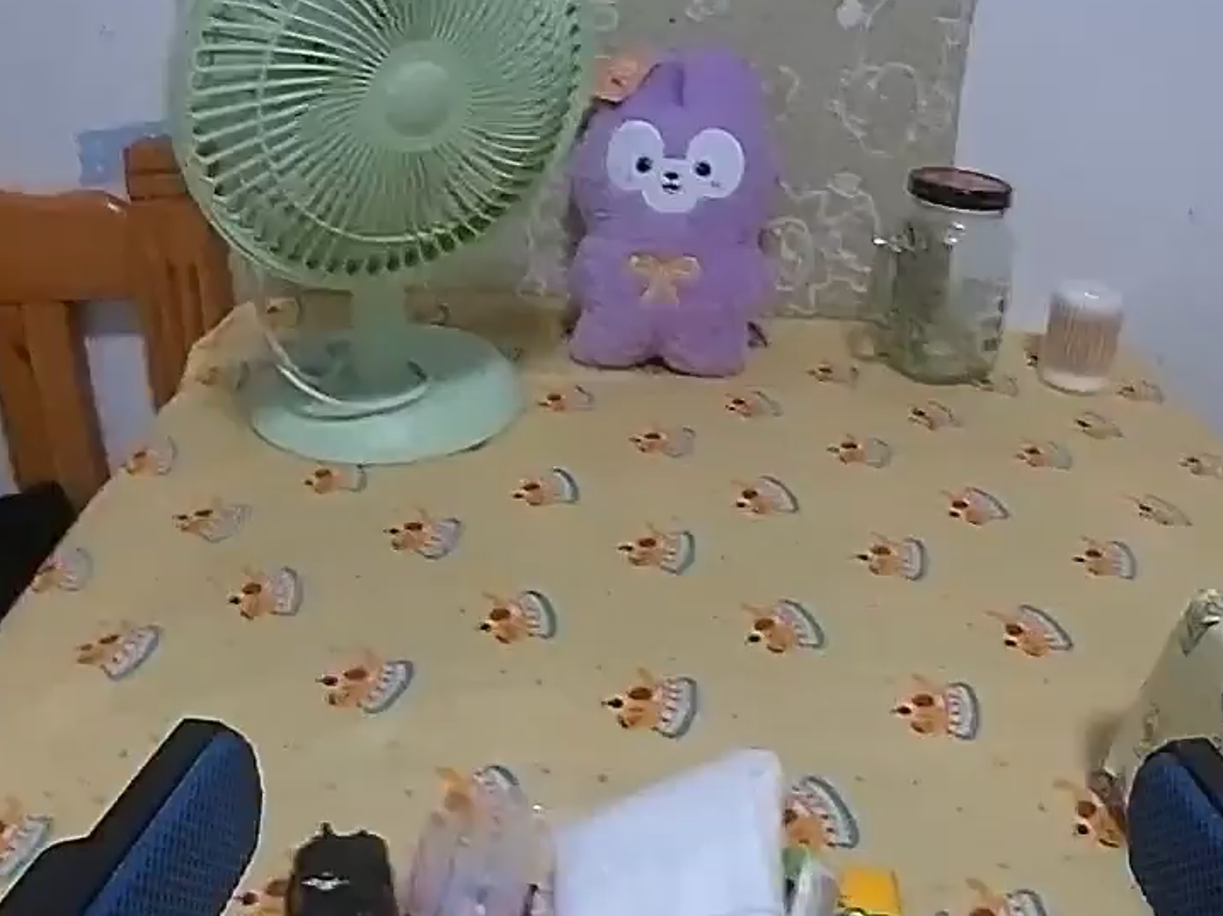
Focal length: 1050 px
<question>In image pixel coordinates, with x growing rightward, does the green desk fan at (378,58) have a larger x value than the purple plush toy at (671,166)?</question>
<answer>No</answer>
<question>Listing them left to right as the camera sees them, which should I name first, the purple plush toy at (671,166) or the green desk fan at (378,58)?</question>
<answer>The green desk fan</answer>
